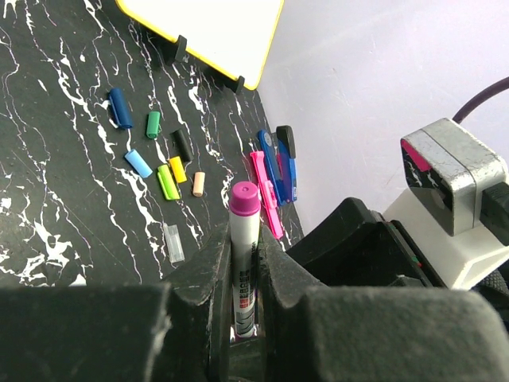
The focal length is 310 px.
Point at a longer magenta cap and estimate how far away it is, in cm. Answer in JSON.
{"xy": [244, 202], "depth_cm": 10.3}
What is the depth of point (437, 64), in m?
0.551
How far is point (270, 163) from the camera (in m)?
0.598
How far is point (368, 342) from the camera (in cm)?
3.1
